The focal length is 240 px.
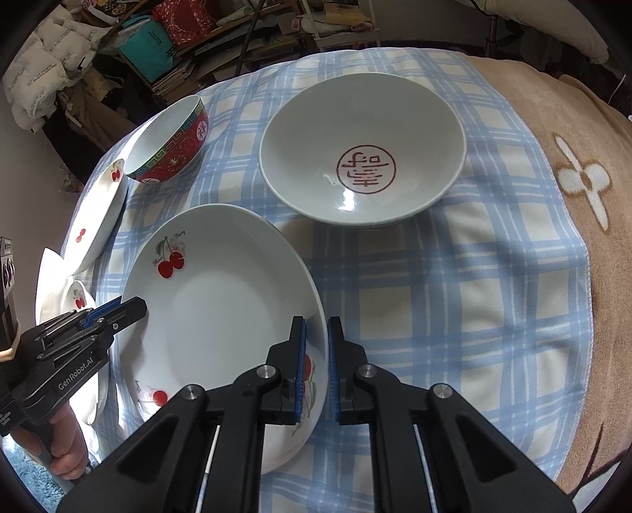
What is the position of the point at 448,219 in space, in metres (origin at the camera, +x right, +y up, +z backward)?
(0.081, 0.026, -0.131)

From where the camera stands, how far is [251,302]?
15.3 centimetres

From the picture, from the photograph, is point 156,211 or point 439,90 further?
point 156,211

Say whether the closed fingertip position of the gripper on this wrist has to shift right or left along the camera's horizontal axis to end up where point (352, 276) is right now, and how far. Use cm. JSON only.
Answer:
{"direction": "right", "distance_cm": 2.1}

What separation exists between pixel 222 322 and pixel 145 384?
9.6 centimetres

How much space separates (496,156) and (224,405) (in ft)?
0.696

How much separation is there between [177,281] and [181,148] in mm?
121

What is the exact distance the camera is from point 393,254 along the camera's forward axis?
0.451 feet

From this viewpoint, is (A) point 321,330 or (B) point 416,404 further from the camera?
(A) point 321,330

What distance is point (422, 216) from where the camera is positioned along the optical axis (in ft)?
0.452

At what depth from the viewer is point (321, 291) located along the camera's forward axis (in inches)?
5.66

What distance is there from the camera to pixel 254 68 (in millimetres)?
730

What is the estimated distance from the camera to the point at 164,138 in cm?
22.3

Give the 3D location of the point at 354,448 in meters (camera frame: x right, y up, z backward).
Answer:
(0.023, -0.109, -0.110)

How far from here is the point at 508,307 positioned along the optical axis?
0.350 feet

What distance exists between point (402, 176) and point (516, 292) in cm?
10.3

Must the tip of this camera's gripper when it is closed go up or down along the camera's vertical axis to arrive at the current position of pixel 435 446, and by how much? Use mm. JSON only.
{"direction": "down", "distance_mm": 20}

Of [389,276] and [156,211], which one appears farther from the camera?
[156,211]

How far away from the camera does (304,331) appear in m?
0.109

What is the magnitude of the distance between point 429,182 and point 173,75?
106.4 centimetres

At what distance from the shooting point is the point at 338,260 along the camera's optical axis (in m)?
0.147

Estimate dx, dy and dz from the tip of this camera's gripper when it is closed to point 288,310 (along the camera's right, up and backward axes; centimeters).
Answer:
(-1.7, 0.8, -0.8)

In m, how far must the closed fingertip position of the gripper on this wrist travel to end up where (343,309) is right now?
0.019

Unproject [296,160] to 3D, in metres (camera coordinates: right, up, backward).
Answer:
(-0.012, 0.065, -0.146)

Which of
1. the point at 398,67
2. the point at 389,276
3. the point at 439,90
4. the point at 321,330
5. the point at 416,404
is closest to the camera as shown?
the point at 416,404

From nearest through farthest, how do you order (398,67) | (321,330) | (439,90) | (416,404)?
(416,404) < (321,330) < (439,90) < (398,67)

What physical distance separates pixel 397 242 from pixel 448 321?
0.055m
